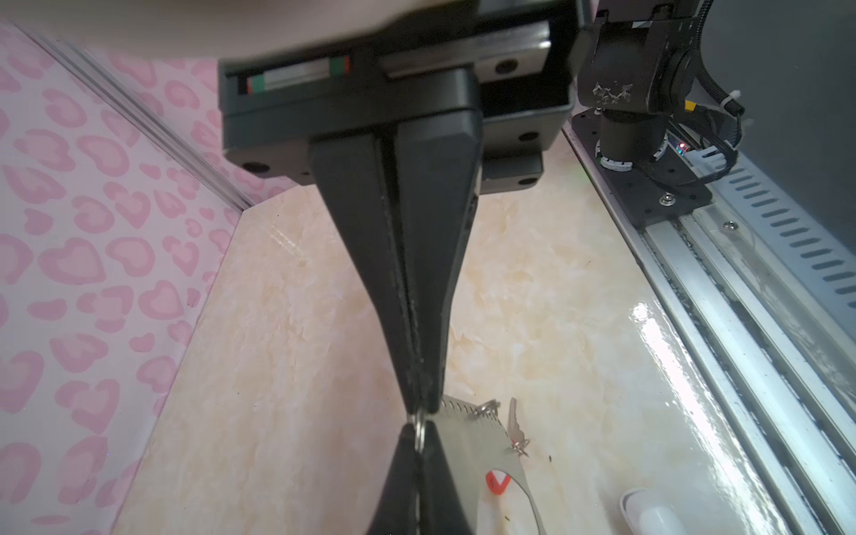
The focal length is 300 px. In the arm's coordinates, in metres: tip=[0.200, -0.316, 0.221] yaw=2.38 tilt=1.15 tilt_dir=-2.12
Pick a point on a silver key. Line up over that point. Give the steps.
Silver key: pixel (514, 421)
Spot straight below the gripper: (520, 480)
Error right in the image: about 0.002 m
Error up in the image: about 0.042 m
Image right, in the arm's axes = (cos(yaw), sin(yaw)) = (cos(2.38), sin(2.38)) = (-0.724, 0.690)
Image up, in the arm's axes = (-sin(yaw), cos(yaw)) = (-0.690, -0.724)
Move = error right * image right + error up * image up = 0.002 * (-0.724, 0.690) + 0.042 * (-0.690, -0.724) = (-0.030, -0.029) m
Target = tip + move = (0.200, -0.316) + (-0.030, -0.029) = (0.170, -0.345) m
Length of the move = sqrt((-0.030)^2 + (-0.029)^2) = 0.042 m
Lined up before the move (within 0.02 m)? 0.042 >= 0.02, so no
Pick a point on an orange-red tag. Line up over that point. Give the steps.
Orange-red tag: pixel (495, 484)
Spot straight below the gripper: (520, 480)
Error right in the image: about -0.021 m
Error up in the image: about -0.002 m
Image right, in the arm's axes = (cos(yaw), sin(yaw)) = (cos(2.38), sin(2.38)) = (-0.724, 0.690)
Image up, in the arm's axes = (-sin(yaw), cos(yaw)) = (-0.690, -0.724)
Move = error right * image right + error up * image up = -0.021 * (-0.724, 0.690) + (-0.002) * (-0.690, -0.724) = (0.017, -0.013) m
Target = tip + move = (0.200, -0.316) + (0.017, -0.013) = (0.217, -0.329) m
Length of the move = sqrt(0.017^2 + (-0.013)^2) = 0.021 m
Lined up before the move (within 0.02 m)? 0.021 >= 0.02, so no
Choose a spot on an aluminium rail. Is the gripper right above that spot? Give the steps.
Aluminium rail: pixel (722, 324)
Spot straight below the gripper: (520, 480)
Error right in the image: about 0.183 m
Error up in the image: about 0.096 m
Image right, in the arm's axes = (cos(yaw), sin(yaw)) = (cos(2.38), sin(2.38)) = (-0.724, 0.690)
Image up, in the arm's axes = (-sin(yaw), cos(yaw)) = (-0.690, -0.724)
Move = error right * image right + error up * image up = 0.183 * (-0.724, 0.690) + 0.096 * (-0.690, -0.724) = (-0.199, 0.057) m
Target = tip + move = (0.200, -0.316) + (-0.199, 0.057) = (0.001, -0.259) m
Length of the move = sqrt((-0.199)^2 + 0.057^2) = 0.207 m
Lined up (within 0.02 m)? 0.207 >= 0.02, so no
